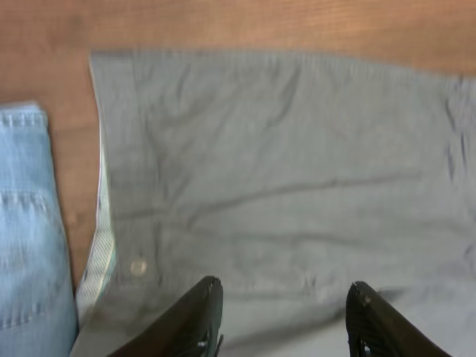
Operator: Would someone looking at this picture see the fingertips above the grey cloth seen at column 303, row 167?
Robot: No
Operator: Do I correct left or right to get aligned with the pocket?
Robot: Left
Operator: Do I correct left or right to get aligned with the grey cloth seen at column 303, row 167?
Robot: Right
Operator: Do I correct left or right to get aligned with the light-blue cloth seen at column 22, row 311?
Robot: Left
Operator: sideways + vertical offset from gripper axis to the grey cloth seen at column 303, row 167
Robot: Right by 2.1 centimeters, down by 8.6 centimeters
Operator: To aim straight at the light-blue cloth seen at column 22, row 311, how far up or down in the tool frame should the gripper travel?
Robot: Down by 15.4 centimeters
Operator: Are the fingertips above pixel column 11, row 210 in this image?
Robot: No
